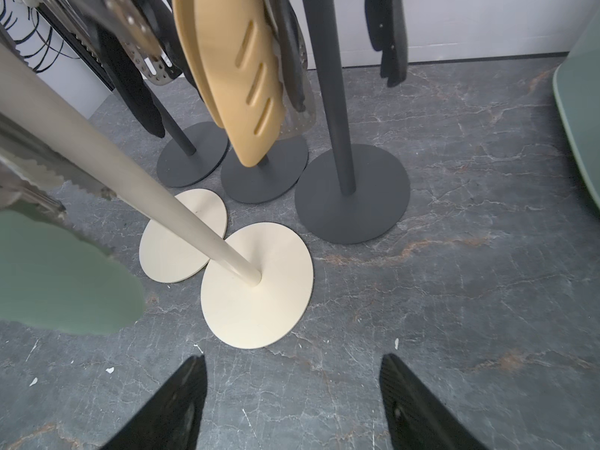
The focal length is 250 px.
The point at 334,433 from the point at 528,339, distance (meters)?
0.18 m

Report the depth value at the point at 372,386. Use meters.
0.22 m

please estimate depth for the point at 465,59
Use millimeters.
392 mm

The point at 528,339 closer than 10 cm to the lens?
no

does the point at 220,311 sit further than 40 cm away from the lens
no

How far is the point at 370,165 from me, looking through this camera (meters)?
0.33 m

